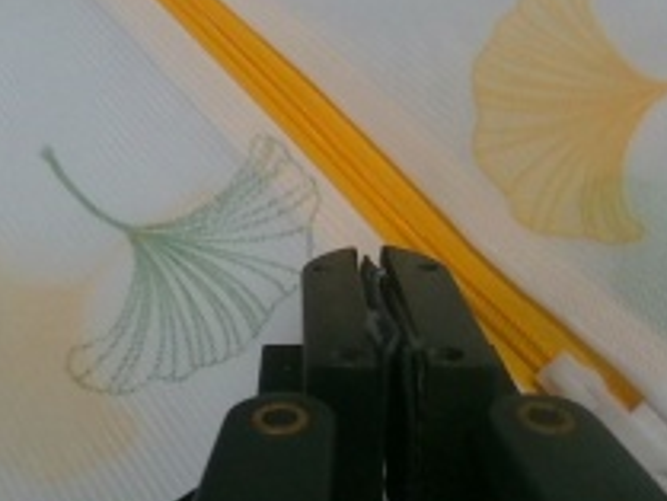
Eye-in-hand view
Query: From where the camera sits, does the orange zipper at (x=276, y=78) lie nearer than the surface at (x=556, y=218)? Reply YES or NO.
Result: NO
Query: Depth to the surface at (x=400, y=46), please.
Result: 5.3 inches
Query: Give the depth of the surface at (x=129, y=406) relative to the camera.
Result: 4.5 inches
